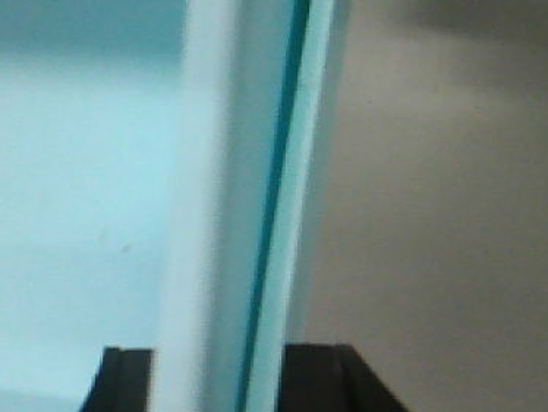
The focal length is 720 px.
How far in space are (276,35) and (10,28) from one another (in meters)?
0.121

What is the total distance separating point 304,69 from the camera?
0.113m

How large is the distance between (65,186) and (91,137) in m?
0.015

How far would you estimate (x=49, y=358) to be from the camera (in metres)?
0.193

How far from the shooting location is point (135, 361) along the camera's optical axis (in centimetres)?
10.0

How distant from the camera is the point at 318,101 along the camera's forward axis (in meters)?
0.118

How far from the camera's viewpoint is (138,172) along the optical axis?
0.190m

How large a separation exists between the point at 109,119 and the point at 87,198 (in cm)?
2.2

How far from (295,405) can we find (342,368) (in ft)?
0.036

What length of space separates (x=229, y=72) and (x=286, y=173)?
0.034 meters

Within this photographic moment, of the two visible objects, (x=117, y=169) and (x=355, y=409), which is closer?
(x=355, y=409)

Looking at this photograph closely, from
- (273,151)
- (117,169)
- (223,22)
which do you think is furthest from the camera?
(117,169)

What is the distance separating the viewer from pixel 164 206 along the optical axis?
0.189 m

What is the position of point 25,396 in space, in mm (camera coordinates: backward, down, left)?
(-195, 52, 68)

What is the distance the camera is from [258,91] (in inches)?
3.57

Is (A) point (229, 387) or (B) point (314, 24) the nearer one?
(A) point (229, 387)

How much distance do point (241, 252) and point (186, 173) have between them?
15 mm

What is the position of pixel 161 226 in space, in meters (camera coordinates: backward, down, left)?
(-0.190, 0.005, 0.030)

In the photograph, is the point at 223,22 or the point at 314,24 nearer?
the point at 223,22

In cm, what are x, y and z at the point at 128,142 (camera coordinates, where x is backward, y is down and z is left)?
(-19.0, -1.7, 3.9)

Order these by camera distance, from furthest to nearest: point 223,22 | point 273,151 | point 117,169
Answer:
1. point 117,169
2. point 273,151
3. point 223,22

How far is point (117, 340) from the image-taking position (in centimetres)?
19.3

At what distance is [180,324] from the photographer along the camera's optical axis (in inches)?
3.02
